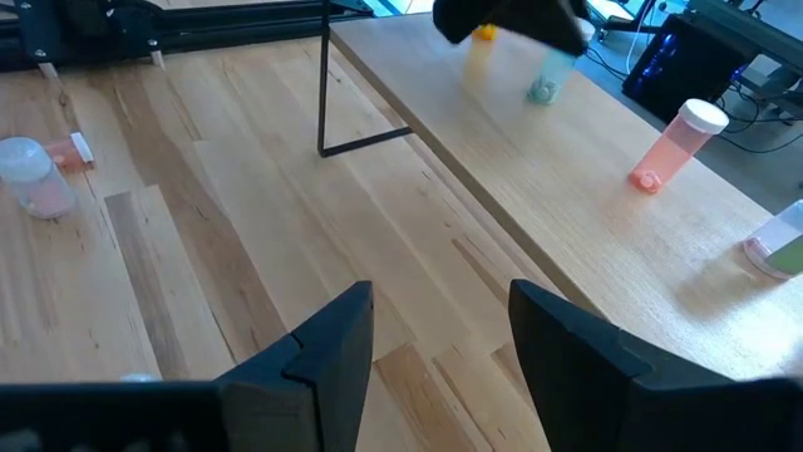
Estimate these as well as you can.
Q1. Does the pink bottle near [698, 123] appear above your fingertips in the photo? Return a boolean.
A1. true

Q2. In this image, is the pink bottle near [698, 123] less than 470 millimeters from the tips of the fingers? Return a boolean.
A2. true

